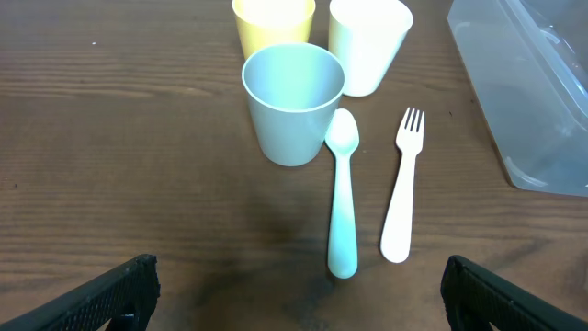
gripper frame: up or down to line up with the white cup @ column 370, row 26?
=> up
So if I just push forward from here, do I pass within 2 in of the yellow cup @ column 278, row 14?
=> no
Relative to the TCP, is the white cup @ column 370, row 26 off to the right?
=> yes
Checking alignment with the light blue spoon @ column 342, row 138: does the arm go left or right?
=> right
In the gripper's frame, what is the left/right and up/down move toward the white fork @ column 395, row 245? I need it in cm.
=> right by 7.8 cm, then down by 8.5 cm
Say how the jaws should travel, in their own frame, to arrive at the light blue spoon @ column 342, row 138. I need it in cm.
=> right by 4.4 cm, then down by 2.8 cm, then forward by 19.3 cm
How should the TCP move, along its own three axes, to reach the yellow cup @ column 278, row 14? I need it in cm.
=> left by 1.7 cm, then up by 7.8 cm, then forward by 26.8 cm
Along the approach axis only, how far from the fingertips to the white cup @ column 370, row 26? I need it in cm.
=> ~20.9 cm
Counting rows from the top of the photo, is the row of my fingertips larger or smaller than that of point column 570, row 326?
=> smaller
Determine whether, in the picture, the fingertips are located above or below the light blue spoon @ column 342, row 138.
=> below
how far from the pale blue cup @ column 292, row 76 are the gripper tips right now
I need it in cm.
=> ~19.7 cm
